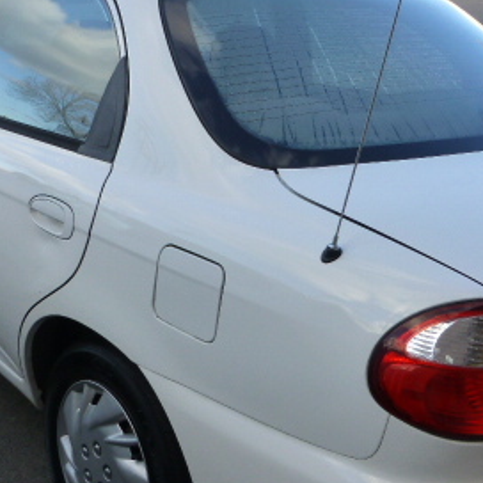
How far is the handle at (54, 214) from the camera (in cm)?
173.9
